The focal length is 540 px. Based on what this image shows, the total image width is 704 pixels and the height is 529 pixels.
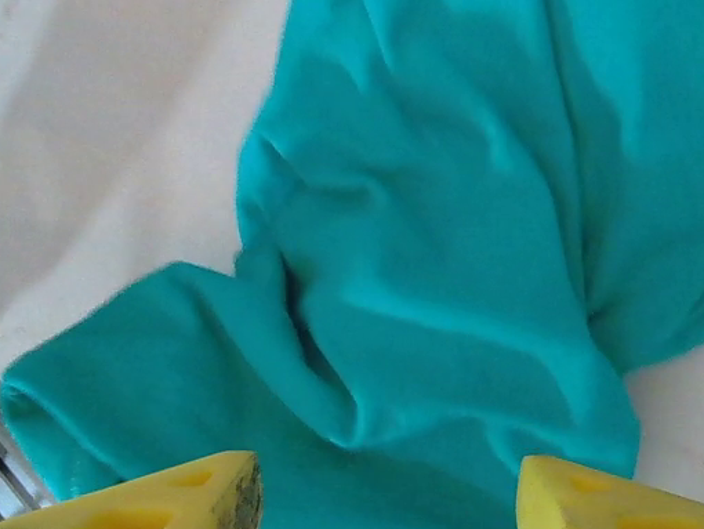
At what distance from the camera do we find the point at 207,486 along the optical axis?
7.6 centimetres

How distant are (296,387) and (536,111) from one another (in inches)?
4.89

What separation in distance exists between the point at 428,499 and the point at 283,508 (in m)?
0.051

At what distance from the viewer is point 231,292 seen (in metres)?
0.206

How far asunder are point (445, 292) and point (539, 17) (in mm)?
93

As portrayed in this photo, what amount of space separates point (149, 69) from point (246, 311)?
16.3 cm

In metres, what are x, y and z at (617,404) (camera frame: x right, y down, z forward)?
(0.083, 0.044, 0.163)

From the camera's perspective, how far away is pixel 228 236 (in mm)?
266

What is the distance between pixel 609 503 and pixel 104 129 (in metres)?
0.311

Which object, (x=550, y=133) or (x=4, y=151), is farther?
(x=4, y=151)

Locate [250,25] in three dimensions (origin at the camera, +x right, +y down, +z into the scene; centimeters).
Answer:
(-4.8, -11.3, 26.2)

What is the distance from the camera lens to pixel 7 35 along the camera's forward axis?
34.8 centimetres

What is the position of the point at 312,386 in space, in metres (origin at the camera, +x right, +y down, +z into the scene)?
(-0.014, 0.043, 0.192)

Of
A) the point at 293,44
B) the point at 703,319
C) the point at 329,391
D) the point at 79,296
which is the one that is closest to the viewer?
the point at 703,319

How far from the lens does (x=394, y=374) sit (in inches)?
7.19

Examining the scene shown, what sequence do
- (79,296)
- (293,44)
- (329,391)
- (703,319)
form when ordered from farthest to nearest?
(79,296) → (293,44) → (329,391) → (703,319)

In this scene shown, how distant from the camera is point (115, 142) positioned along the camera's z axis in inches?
11.93

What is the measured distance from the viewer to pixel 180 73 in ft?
0.927

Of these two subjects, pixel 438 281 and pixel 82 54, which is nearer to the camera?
pixel 438 281

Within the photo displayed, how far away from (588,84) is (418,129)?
0.185ft

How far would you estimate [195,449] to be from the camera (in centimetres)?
18.2

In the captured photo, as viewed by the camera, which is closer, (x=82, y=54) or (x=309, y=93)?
(x=309, y=93)

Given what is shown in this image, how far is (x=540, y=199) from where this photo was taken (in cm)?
17.1
